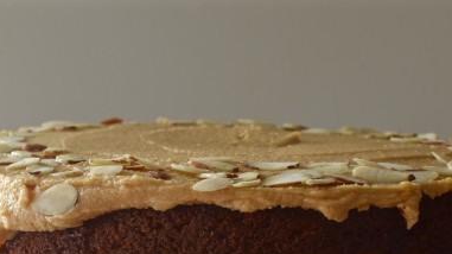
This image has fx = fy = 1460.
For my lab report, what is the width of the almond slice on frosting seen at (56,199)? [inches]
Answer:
0.4 in
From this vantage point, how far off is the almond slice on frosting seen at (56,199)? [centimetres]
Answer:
48.5 cm
